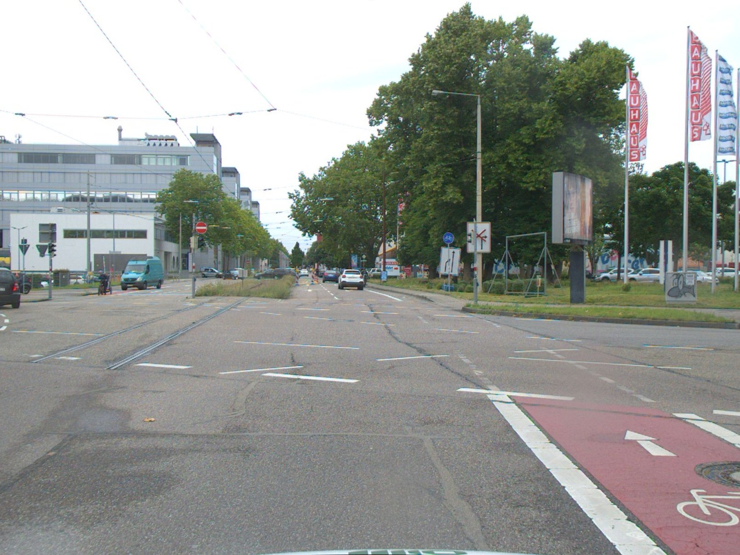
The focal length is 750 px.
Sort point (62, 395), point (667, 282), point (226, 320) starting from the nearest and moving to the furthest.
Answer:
point (62, 395) < point (226, 320) < point (667, 282)

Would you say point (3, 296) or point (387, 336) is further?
point (3, 296)

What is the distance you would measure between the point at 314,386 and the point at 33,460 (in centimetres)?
430

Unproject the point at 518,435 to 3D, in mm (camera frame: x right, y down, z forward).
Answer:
(1408, 1422, 7071)

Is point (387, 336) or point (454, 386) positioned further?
point (387, 336)

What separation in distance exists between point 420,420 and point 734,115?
118 feet

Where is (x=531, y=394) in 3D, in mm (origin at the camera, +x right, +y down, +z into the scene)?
(2012, 1385, 9319)

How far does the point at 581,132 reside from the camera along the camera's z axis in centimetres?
5493

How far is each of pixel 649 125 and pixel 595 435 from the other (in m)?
36.0

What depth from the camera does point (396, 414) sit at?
8.03 meters

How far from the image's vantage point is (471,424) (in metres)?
7.51

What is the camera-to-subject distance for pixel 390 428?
727cm

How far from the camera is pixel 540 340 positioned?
54.7 ft

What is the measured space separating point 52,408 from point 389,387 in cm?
405

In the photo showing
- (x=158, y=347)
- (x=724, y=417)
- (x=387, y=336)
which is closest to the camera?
(x=724, y=417)

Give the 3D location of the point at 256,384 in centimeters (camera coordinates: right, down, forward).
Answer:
(-153, 137, 1006)

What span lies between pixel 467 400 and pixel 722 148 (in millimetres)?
34266

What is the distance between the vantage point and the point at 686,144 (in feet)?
113

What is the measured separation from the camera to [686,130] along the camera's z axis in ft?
113

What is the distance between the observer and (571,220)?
31744 mm

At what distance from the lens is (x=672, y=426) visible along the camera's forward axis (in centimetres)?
749

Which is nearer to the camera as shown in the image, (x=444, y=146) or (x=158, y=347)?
(x=158, y=347)

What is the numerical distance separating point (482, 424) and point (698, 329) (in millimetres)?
14989
